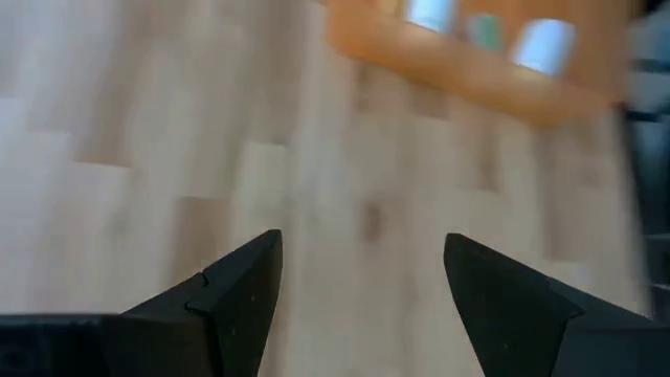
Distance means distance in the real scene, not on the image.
Going straight from the spot at x=389, y=109 to the spot at x=512, y=130 covers 12.0 cm.
The straight-line distance between the spot at x=350, y=275 and the spot at x=542, y=186 is 19.7 cm.
The estimated depth of the spot at x=353, y=169 from the camera is 28.3 cm.
Measured from the camera, the closer of the spot at x=582, y=202 and the spot at x=350, y=275 is the spot at x=350, y=275.
